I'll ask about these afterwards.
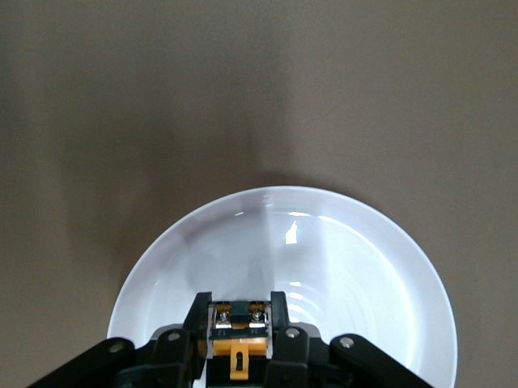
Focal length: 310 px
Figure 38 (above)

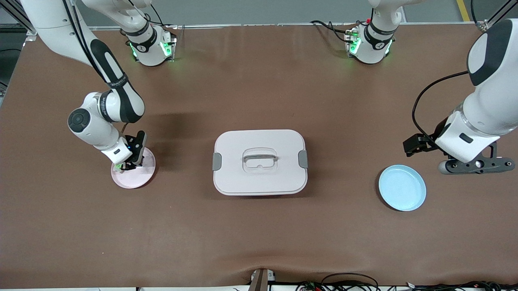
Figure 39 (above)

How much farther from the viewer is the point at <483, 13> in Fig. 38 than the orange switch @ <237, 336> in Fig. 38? 4.5 centimetres
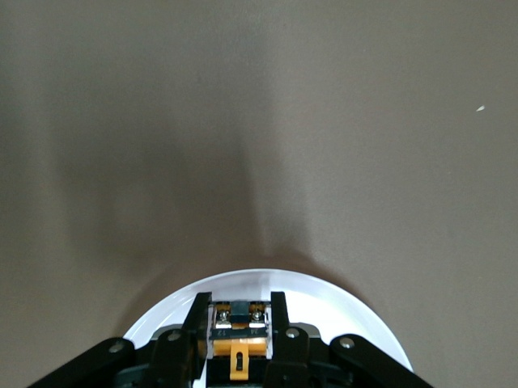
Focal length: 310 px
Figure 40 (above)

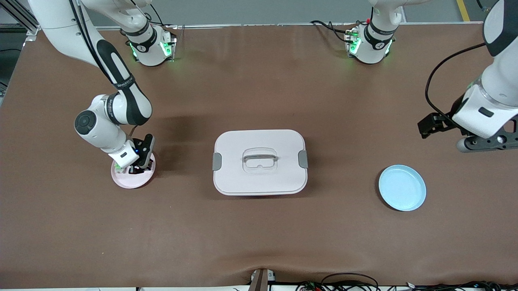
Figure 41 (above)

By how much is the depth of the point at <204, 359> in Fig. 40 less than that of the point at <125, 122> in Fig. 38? 3.1 centimetres
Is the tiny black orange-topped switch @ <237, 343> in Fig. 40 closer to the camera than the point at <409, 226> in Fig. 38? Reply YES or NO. YES
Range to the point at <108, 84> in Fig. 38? 16.6 centimetres
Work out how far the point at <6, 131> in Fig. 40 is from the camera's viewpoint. 17.7 centimetres
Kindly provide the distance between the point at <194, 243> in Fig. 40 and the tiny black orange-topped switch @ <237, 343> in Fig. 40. 6.7 centimetres
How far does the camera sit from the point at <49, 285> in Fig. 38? 17.2 centimetres
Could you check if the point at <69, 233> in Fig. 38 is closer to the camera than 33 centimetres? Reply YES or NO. YES
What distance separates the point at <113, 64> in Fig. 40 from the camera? 18.0 centimetres
